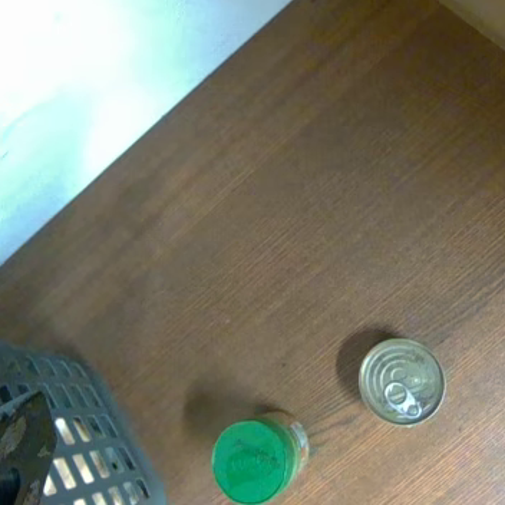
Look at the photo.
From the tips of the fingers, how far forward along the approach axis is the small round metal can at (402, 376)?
26 centimeters
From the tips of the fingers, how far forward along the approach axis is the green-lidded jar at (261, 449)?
20 centimeters
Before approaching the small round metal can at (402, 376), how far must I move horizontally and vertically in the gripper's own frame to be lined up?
9 centimeters right; 21 centimeters down
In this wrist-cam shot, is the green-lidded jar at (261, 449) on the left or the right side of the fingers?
Left
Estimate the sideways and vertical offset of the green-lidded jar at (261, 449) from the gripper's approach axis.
3 centimeters left; 24 centimeters down
